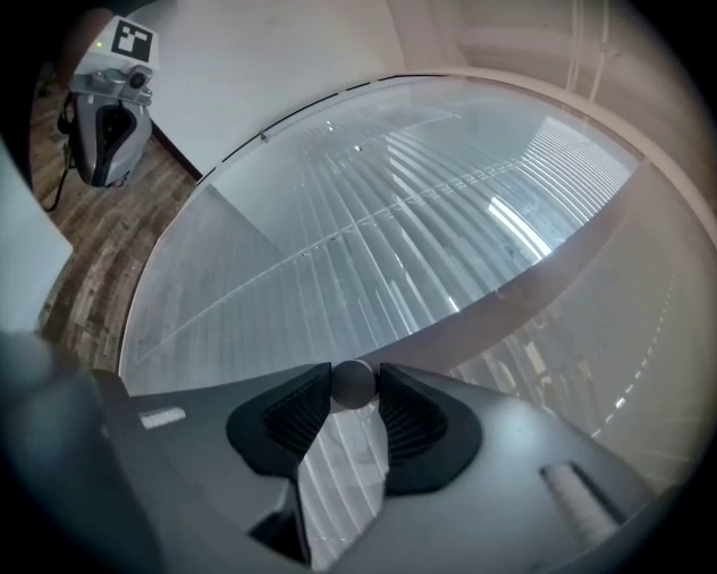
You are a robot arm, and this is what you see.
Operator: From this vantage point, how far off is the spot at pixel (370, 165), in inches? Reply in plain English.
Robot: In this image, the depth of the spot at pixel (370, 165) is roughly 10.0 inches.
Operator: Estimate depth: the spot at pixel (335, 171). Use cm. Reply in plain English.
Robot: The range from the camera to the spot at pixel (335, 171) is 27.6 centimeters.
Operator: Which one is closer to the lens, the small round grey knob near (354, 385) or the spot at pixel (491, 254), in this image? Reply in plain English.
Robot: From the camera's viewpoint, the closer of the small round grey knob near (354, 385) and the spot at pixel (491, 254) is the small round grey knob near (354, 385).
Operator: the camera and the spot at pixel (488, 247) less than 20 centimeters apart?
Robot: Yes
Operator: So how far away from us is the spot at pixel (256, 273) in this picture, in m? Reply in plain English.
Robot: The spot at pixel (256, 273) has a depth from the camera of 0.225 meters.
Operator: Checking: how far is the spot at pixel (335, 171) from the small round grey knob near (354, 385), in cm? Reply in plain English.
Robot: distance from the spot at pixel (335, 171) to the small round grey knob near (354, 385) is roughly 32.6 centimeters
